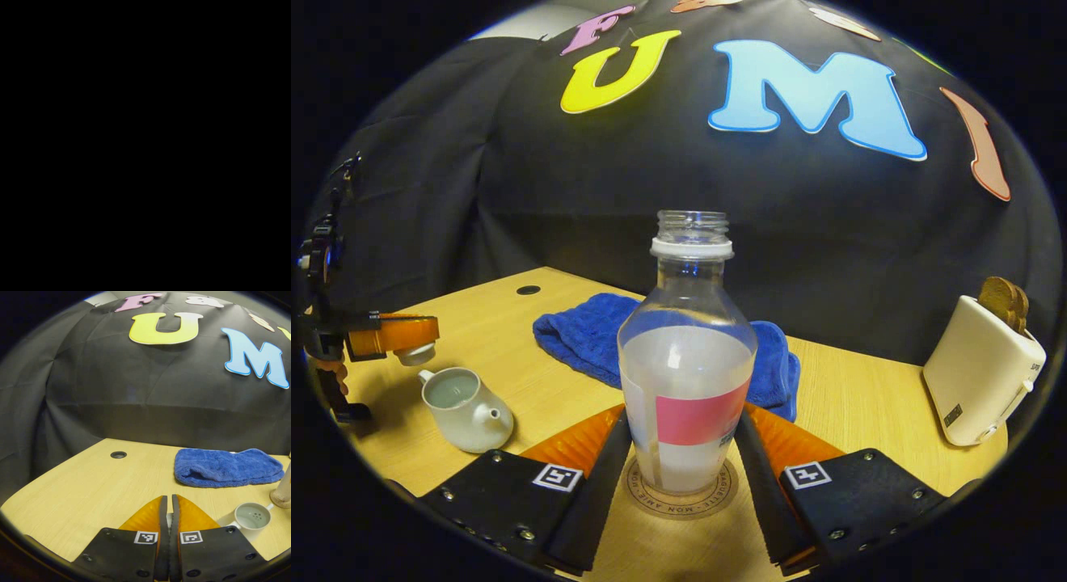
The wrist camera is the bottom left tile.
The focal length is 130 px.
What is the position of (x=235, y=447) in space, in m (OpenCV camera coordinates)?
(0.403, 0.051, 0.477)

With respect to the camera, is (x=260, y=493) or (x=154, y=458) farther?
(x=154, y=458)

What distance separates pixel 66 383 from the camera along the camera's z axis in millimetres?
496

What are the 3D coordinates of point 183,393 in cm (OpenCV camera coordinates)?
(14.2, -19.0, 46.2)

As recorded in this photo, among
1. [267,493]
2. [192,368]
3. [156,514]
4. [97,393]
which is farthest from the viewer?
[97,393]

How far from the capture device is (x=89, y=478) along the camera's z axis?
0.959 ft

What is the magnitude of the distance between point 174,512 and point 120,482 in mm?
217

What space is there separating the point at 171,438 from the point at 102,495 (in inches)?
15.24

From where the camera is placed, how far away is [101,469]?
13.60 inches

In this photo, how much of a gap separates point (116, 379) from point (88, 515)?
1.729 ft

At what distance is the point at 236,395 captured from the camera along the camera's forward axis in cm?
40.3

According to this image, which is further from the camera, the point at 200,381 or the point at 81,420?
the point at 81,420

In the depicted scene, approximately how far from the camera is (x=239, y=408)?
41.6cm

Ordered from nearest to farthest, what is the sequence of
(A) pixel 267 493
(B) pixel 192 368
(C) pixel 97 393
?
(A) pixel 267 493, (B) pixel 192 368, (C) pixel 97 393

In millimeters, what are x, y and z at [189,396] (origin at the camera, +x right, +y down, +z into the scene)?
(165, -178, 459)

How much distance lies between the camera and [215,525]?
0.07 m

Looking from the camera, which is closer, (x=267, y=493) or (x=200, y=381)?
(x=267, y=493)

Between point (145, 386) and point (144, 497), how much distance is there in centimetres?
44.3

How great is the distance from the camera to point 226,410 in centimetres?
43.6

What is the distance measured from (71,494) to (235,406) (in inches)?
24.74

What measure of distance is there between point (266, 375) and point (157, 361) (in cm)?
49.7

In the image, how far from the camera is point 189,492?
0.25 metres

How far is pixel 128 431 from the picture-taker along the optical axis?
574 mm
